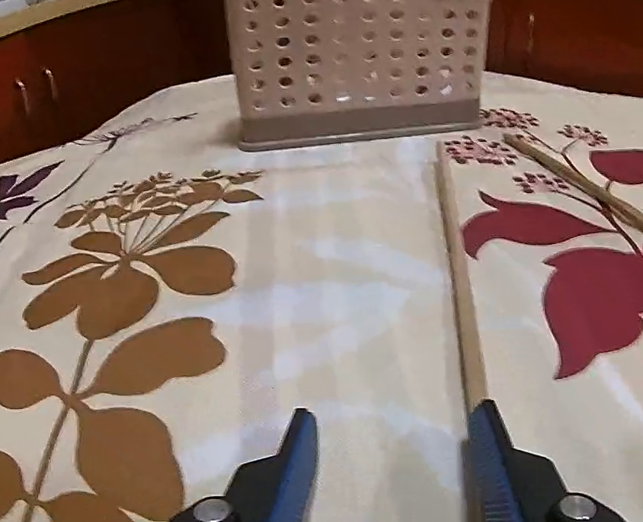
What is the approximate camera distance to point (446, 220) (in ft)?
0.730

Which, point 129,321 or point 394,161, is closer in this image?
point 129,321

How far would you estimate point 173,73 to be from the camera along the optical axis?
99.7 centimetres

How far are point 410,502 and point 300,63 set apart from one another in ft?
0.887

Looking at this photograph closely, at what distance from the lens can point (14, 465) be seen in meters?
0.129

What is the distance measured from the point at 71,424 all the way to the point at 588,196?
0.281 metres

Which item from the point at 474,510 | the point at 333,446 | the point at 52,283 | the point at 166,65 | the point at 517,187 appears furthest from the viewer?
the point at 166,65

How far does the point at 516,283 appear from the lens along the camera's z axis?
0.179 metres

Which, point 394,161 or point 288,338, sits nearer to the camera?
point 288,338

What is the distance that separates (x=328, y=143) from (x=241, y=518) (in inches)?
11.04

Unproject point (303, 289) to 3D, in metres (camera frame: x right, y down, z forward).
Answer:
(-0.007, 0.012, 0.191)

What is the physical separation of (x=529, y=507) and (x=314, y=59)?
11.46 inches

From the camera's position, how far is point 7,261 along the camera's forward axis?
0.799 feet

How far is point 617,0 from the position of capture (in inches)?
20.61

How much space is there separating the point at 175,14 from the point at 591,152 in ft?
3.205

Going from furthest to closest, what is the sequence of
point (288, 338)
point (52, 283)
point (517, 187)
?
point (517, 187)
point (52, 283)
point (288, 338)

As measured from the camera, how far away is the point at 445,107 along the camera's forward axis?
32.4cm

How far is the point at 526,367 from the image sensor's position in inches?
5.63

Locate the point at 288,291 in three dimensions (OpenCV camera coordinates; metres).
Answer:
(-0.014, 0.012, 0.191)

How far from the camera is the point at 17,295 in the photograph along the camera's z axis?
212 millimetres

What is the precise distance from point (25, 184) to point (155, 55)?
70.5 centimetres

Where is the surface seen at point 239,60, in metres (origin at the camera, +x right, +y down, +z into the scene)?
(-0.058, -0.134, 0.292)
